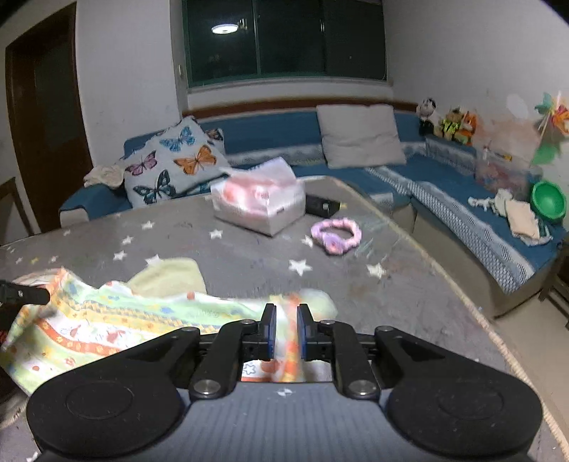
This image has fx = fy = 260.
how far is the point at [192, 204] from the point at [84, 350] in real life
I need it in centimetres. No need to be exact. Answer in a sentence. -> Taking depth into account, the point at [84, 350] and the point at [192, 204] are 35 cm apart.
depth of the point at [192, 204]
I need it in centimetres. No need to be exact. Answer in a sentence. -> The point at [192, 204] has a depth from the camera of 48 cm.
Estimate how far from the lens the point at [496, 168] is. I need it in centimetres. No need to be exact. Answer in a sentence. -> The camera sees the point at [496, 168] at a depth of 111 cm.
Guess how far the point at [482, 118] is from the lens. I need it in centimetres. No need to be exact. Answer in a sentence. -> Relative to the camera, the point at [482, 118] sits at a depth of 130 cm.
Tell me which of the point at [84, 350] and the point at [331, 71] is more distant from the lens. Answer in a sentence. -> As for the point at [84, 350] and the point at [331, 71], the farther away is the point at [331, 71].
